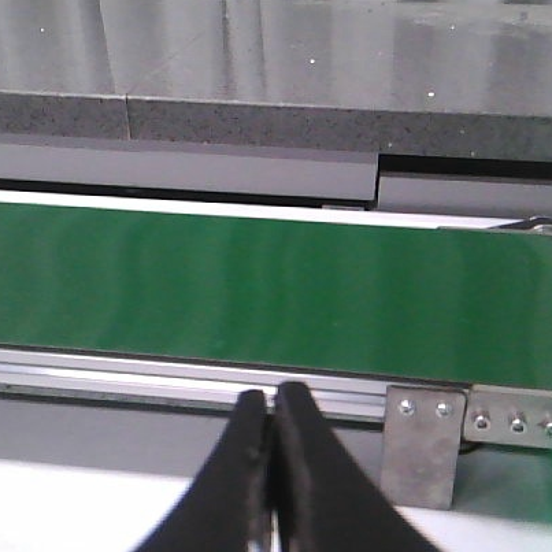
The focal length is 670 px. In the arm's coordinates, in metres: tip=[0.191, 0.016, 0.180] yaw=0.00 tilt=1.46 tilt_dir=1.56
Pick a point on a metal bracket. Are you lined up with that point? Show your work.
Metal bracket: pixel (518, 425)
Where the gripper would land if it went straight down: below the picture
Offset right in the picture ≈ 0.107 m
Offset up in the picture ≈ 0.137 m
Picture right, in the arm's axes = (cos(yaw), sin(yaw)) = (cos(0.00), sin(0.00)) = (1.000, 0.000)
Picture up, in the arm's axes = (-sin(yaw), cos(yaw)) = (0.000, 1.000)
Move = offset right × picture right + offset up × picture up = 0.107 × (1.000, 0.000) + 0.137 × (0.000, 1.000) = (0.107, 0.137) m
Target = tip + move = (0.191, 0.016) + (0.107, 0.137) = (0.298, 0.153) m
Distance to move = √(0.107² + 0.137²) = 0.174 m
Lined up (within 0.02 m)? 0.174 ≥ 0.02, so no
